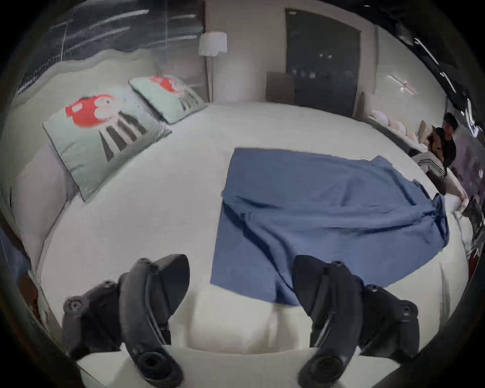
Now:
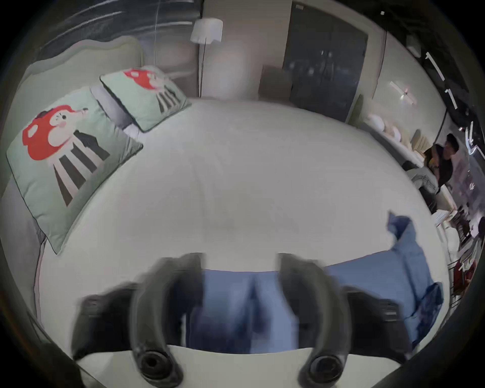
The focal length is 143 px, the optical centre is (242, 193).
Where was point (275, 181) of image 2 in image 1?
[281, 143]
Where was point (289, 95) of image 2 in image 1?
[293, 98]
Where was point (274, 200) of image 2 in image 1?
[281, 151]
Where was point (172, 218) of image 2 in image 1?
[203, 162]
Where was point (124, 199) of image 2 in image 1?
[161, 159]
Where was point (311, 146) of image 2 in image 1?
[310, 127]
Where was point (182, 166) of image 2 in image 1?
[208, 138]
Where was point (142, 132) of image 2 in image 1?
[168, 124]
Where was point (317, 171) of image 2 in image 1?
[315, 139]
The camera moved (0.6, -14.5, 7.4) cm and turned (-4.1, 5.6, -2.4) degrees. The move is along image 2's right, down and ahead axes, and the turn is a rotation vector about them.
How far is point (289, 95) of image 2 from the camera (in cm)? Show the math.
In image 1: (293, 98)
Lens distortion: too large to triangulate
Depth ≈ 138.8 cm
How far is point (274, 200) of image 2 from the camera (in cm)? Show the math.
In image 1: (281, 151)
Lens distortion: small
Corrected for the turn = (281, 151) rotated by (4.1, -5.6, 2.4) degrees = (269, 142)
Shift in y = 142 - 200 = -58 px
Pixels from centre = 142 - 193 = -51 px
Depth = (focal length × move down - pixels from centre × move ahead) / shift = (143 × (-14.5) - (-51) × 7.4) / (-58) = (-2073.5 - (-377.4)) / (-58) = -1696.1 / (-58) = 29.2 cm
